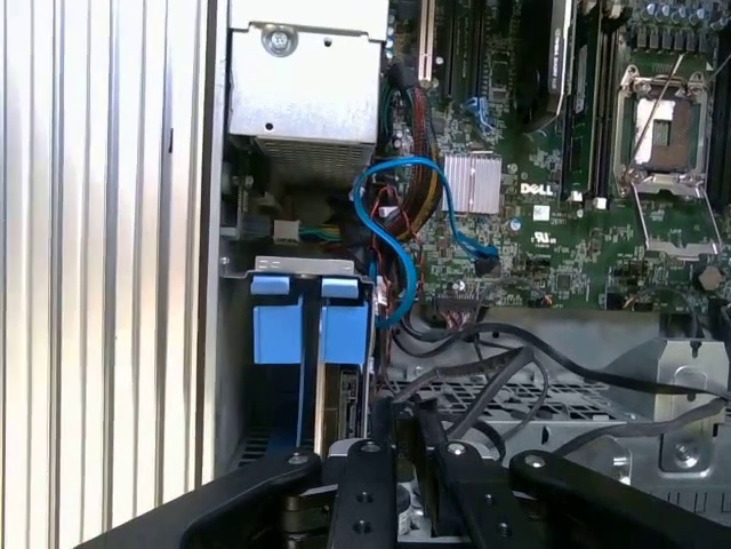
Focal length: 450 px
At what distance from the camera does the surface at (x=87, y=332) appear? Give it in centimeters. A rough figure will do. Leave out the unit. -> 34
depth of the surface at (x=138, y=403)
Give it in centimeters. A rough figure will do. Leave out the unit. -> 35
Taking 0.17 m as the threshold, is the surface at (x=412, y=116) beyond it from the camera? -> yes
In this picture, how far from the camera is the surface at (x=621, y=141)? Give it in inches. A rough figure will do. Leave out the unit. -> 14
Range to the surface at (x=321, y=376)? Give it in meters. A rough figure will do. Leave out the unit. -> 0.21
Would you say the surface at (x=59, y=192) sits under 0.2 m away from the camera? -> no
